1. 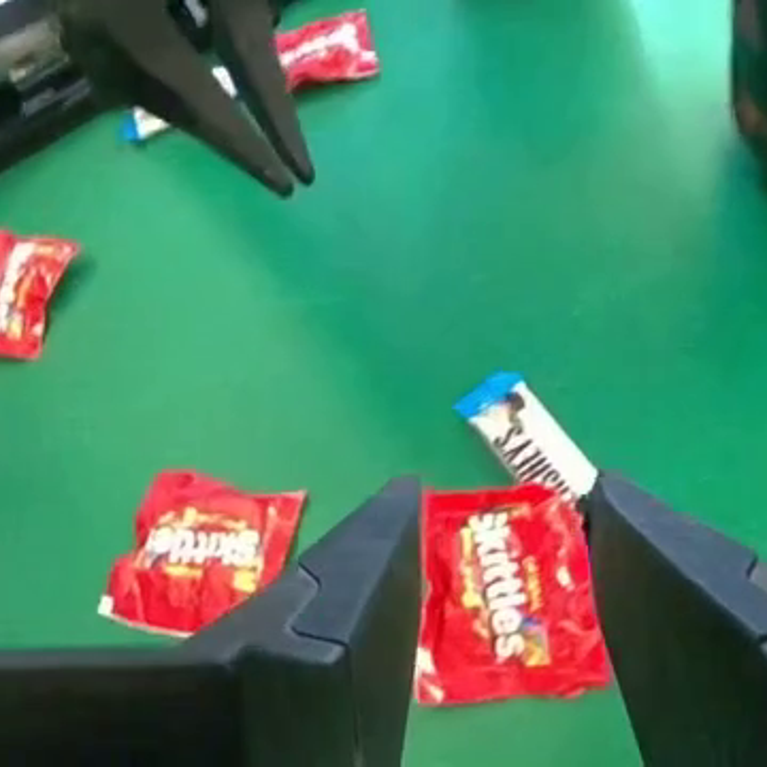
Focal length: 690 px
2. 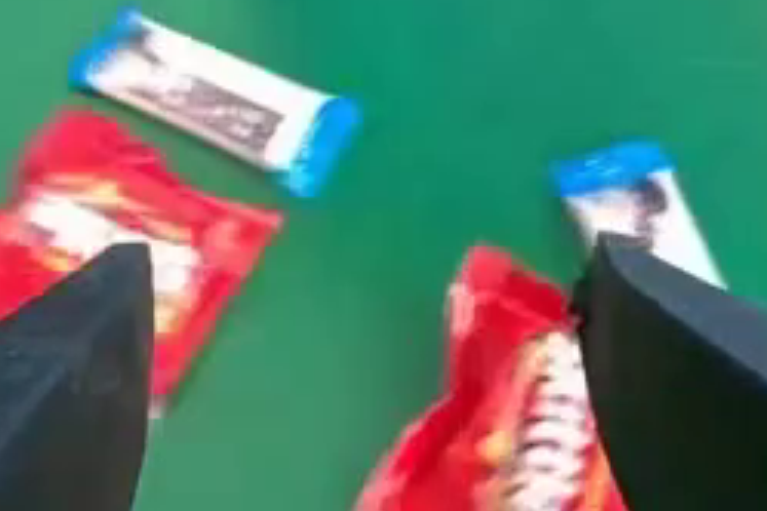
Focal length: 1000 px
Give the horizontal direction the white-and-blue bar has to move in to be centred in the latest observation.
right
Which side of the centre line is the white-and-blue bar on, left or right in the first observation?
right
